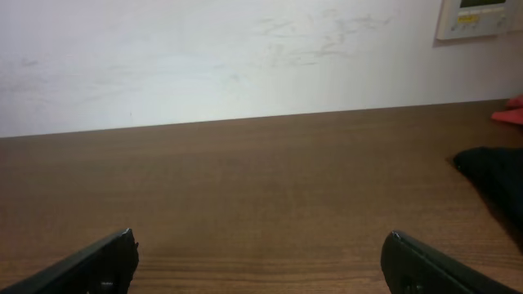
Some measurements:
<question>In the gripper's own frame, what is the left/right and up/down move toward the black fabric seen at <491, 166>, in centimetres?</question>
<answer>right by 30.7 centimetres, down by 9.8 centimetres</answer>
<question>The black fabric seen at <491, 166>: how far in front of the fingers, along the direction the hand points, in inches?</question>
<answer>approximately 9.3 inches</answer>
